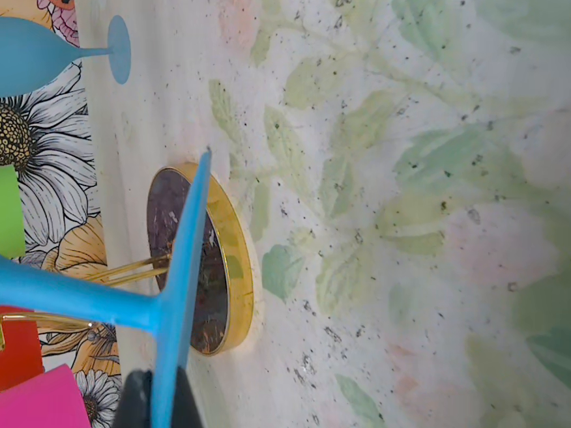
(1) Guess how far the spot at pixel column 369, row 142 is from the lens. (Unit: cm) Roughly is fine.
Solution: 24
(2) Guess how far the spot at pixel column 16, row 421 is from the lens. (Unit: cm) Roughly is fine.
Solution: 21
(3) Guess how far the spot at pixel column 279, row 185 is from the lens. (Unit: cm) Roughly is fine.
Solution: 30
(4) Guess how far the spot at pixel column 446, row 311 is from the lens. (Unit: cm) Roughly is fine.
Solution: 23
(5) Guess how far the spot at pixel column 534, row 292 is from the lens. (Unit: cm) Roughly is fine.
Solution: 20
